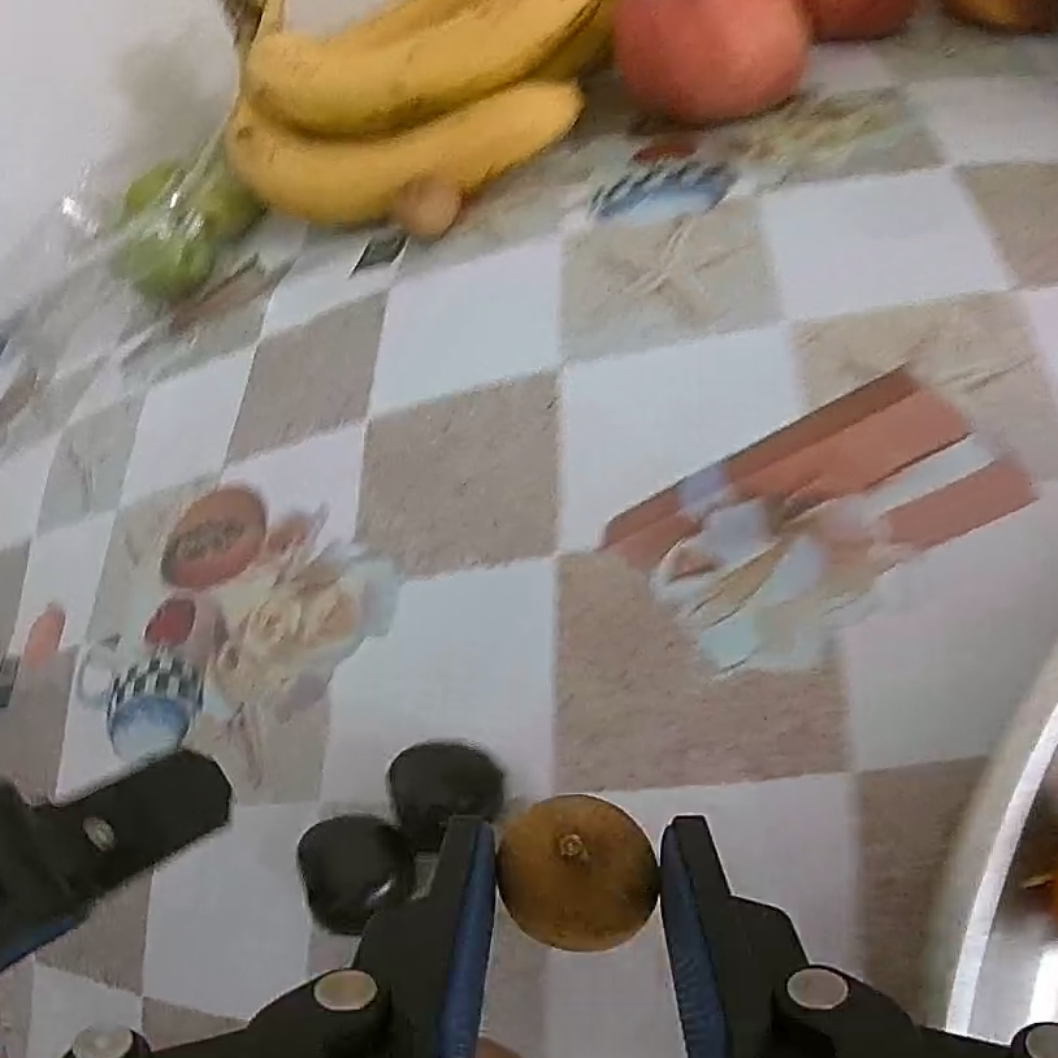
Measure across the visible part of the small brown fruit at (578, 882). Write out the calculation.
Physical size ≈ 2.4 cm
Edge pixels: (578, 796), (578, 950)
Apparent size = 950 - 796 = 154 px
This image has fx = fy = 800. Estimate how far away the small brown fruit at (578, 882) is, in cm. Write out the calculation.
Distance from the camera = focal length · physical size / apparent size = 800 · 2.4 / 154 = 12.5 cm
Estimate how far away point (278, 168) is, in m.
0.285
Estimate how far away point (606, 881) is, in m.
0.114
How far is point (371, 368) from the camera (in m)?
0.255
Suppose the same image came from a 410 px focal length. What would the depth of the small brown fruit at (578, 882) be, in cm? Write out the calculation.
Distance from the camera = focal length · physical size / apparent size = 410 · 2.4 / 154 = 6.4 cm
